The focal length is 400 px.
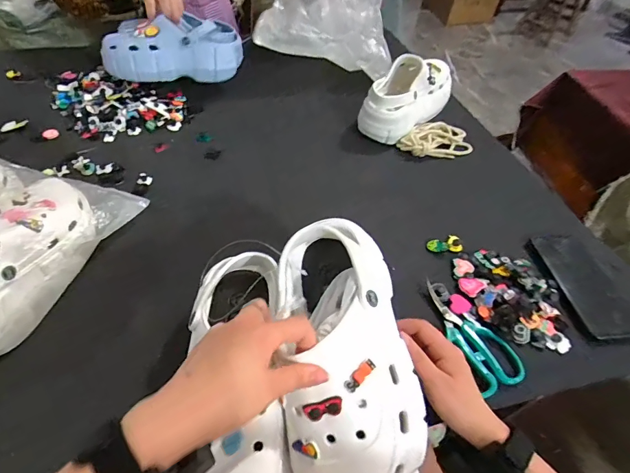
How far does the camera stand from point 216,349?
0.276 m

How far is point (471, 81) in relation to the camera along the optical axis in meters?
2.603

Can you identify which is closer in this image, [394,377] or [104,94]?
[394,377]

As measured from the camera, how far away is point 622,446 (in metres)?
0.848

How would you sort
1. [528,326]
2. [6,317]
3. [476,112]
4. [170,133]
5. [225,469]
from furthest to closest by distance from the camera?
[476,112] > [170,133] > [528,326] > [6,317] > [225,469]

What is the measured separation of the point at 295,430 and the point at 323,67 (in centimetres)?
74.3

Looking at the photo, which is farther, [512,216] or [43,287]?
[512,216]

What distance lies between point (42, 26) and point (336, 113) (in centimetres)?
78.4

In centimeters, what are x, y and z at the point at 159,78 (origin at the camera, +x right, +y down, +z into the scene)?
(-30.1, -30.5, 74.3)

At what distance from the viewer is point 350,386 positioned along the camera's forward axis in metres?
0.329

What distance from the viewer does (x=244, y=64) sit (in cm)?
87.3

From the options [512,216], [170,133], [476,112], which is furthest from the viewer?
[476,112]

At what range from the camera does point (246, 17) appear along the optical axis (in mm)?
1141

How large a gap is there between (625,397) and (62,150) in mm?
1143

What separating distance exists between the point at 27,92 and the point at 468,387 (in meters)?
0.945

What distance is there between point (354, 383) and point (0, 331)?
1.278 feet

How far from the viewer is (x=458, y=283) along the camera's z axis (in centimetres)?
55.7

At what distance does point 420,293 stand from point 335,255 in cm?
18.3

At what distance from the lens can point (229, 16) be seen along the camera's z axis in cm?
107.0

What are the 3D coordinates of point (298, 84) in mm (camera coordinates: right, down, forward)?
(-38, -334, 871)

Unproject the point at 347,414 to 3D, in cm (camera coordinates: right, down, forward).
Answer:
(2.6, 14.7, 33.3)

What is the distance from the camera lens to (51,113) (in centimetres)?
73.7

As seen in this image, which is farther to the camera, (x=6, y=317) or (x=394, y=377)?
(x=6, y=317)
